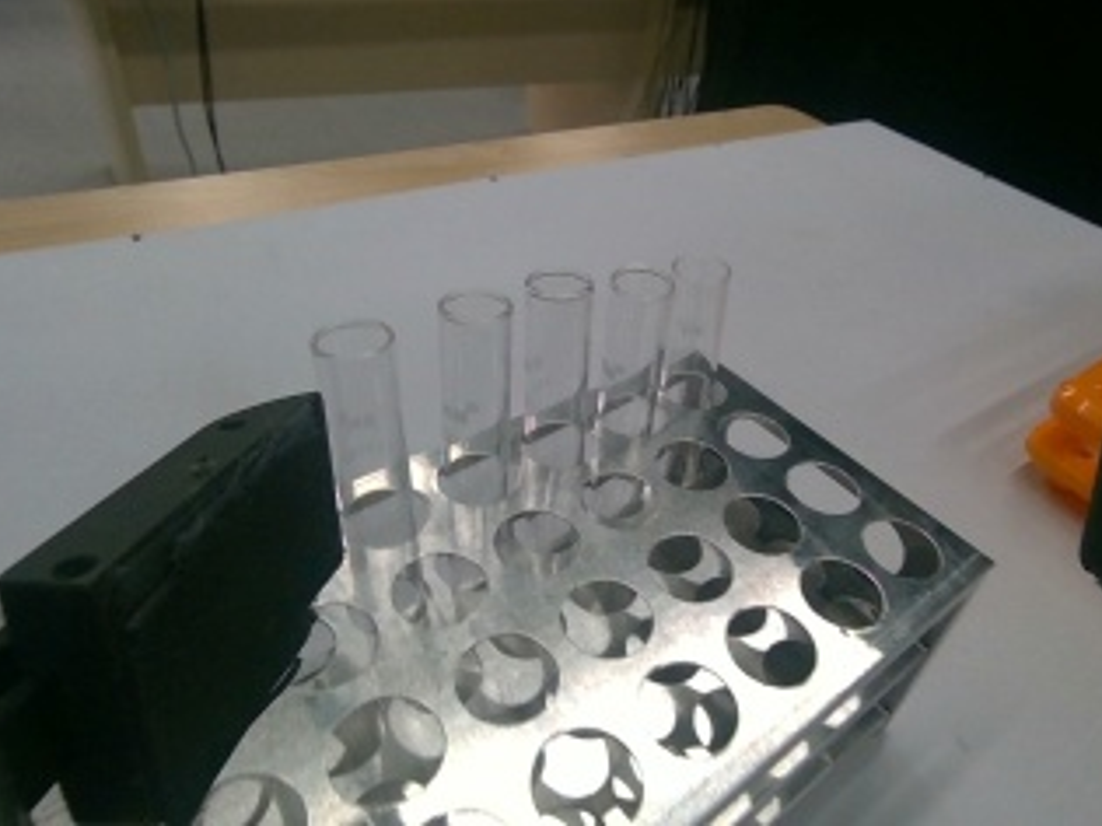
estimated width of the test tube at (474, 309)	0.014m.
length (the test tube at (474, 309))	0.047m.
